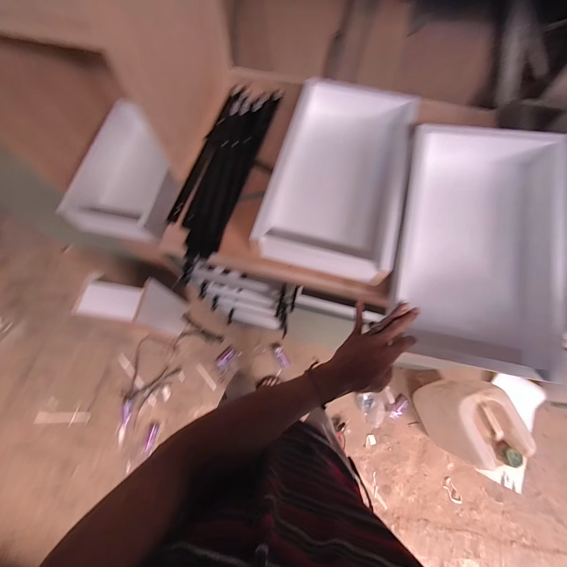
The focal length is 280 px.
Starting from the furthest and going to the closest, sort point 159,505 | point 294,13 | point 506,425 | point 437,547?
point 437,547 > point 294,13 > point 506,425 > point 159,505

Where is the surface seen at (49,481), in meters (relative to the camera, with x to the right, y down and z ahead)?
(-1.140, 0.967, 1.349)

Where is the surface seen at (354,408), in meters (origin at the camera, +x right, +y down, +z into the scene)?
(0.348, 0.611, 1.352)

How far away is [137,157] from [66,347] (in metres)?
1.128

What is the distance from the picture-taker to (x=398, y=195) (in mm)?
555

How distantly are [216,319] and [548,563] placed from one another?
1.855 metres

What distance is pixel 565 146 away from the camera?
52.3cm

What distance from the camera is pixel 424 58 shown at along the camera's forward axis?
1.166 metres

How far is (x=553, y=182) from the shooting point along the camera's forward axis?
0.520 meters

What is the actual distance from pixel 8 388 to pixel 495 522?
2.418 meters

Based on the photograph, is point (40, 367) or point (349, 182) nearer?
point (349, 182)

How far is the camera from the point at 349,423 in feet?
4.400

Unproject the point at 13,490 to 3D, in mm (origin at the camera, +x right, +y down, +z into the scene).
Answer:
(-1319, 1012, 1349)

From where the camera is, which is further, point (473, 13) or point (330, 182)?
point (473, 13)

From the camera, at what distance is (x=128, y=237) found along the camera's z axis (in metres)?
1.162

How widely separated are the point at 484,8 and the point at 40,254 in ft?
7.721

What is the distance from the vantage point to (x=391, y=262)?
0.511m

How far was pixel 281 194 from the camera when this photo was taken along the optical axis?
0.617 metres

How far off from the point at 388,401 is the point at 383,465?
29.1cm

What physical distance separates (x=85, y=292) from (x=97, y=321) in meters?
0.555

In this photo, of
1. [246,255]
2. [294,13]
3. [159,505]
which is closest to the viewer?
[159,505]

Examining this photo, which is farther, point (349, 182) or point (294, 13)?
point (294, 13)

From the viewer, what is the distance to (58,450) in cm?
135.3
